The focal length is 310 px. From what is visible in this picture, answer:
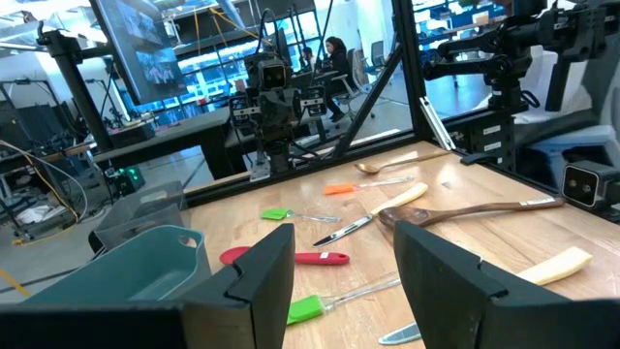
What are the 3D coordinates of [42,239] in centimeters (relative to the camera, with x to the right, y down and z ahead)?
(-306.1, 70.6, 351.3)

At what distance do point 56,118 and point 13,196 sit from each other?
112.4 centimetres

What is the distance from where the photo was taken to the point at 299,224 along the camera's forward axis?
533mm

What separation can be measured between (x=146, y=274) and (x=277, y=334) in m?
0.454

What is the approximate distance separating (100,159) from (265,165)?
612 millimetres

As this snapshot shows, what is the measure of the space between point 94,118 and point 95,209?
358.7 centimetres

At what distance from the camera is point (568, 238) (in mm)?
332

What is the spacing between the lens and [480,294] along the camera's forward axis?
0.197 ft

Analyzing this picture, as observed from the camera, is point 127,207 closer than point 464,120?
Yes

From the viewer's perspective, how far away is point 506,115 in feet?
2.533

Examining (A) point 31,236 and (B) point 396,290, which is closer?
(B) point 396,290

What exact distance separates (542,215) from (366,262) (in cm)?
22.1

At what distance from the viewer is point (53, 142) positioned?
3961 mm

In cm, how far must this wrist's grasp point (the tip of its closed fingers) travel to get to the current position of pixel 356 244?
33.6

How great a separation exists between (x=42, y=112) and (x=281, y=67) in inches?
194.57

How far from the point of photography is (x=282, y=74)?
59.6 cm

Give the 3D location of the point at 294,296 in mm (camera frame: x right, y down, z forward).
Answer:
(-22, 139, 368)

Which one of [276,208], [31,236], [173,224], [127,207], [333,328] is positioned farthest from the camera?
[31,236]

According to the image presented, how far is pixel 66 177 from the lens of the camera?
4076 mm

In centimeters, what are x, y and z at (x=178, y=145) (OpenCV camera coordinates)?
(-45.5, -10.7, 106.3)

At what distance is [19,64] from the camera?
4.147 m

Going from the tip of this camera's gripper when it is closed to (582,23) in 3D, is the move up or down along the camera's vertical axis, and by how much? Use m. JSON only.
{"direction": "up", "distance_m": 0.302}

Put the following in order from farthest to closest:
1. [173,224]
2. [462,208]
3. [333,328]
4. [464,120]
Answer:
[464,120] > [173,224] > [462,208] > [333,328]

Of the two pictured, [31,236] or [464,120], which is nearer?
[464,120]

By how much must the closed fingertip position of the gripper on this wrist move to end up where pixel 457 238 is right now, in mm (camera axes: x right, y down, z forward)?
(168, 56, 274)

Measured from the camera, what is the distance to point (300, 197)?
0.641 meters

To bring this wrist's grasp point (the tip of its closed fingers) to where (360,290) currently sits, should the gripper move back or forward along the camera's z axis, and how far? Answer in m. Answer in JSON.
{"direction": "forward", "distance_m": 0.237}
